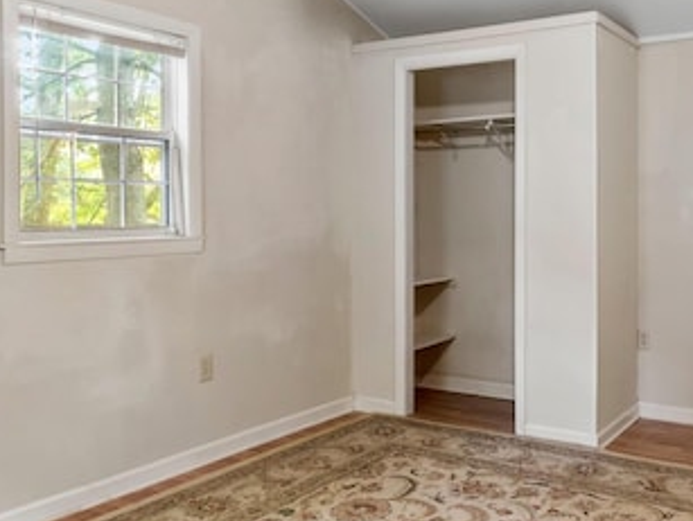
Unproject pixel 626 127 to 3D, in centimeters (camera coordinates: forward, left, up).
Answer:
(398, -155, 74)

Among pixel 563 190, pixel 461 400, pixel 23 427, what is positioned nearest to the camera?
pixel 23 427

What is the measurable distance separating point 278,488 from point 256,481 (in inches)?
5.4

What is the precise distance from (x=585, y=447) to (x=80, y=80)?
2.88m

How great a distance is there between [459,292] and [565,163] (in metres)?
1.64

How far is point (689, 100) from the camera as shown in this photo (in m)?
3.96

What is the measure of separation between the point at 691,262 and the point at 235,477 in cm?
264

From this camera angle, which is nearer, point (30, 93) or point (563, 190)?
point (30, 93)

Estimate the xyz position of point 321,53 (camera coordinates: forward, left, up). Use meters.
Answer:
(4.30, 0.13, 1.18)

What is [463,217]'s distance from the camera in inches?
201

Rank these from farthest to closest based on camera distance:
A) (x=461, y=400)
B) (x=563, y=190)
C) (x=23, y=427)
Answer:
1. (x=461, y=400)
2. (x=563, y=190)
3. (x=23, y=427)

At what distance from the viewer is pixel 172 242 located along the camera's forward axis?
11.8 feet

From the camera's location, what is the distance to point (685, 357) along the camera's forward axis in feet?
13.4

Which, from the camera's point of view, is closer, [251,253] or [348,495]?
[348,495]

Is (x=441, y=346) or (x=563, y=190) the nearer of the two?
(x=563, y=190)

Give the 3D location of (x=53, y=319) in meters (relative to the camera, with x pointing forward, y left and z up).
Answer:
(3.21, 1.13, -0.22)

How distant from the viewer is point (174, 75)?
3.62m

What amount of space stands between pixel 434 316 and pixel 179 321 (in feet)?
7.00

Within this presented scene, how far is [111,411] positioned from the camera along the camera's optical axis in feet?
11.3

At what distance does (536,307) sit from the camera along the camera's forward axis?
12.8ft

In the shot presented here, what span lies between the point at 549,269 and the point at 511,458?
3.17ft

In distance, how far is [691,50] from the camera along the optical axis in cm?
393

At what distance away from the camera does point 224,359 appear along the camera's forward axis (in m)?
3.87
